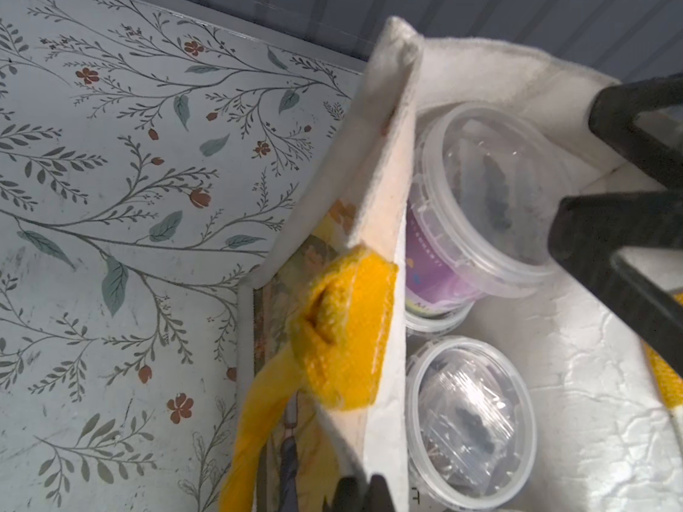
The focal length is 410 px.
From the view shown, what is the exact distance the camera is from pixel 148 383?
27.4cm

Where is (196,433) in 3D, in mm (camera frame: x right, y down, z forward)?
(-97, 112, 273)

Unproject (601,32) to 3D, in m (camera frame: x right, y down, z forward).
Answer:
(0.301, -0.241, 0.461)

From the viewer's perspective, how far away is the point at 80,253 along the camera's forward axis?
0.290 m

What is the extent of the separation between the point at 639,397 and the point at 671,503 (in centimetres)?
4.2

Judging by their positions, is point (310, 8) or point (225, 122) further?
point (310, 8)

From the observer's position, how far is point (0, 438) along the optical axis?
238 mm

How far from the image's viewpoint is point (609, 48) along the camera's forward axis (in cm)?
47.8

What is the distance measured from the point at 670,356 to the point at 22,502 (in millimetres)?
310

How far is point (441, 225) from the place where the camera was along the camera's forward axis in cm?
12.7

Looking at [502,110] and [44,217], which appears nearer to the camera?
[502,110]

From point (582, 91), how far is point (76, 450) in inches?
12.39

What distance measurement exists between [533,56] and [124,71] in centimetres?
34.0

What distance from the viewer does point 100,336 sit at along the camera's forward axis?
27.5 cm

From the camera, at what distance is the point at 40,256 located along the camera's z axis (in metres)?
0.280

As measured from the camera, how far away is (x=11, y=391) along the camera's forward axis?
0.814 feet

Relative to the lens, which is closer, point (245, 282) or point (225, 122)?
point (245, 282)
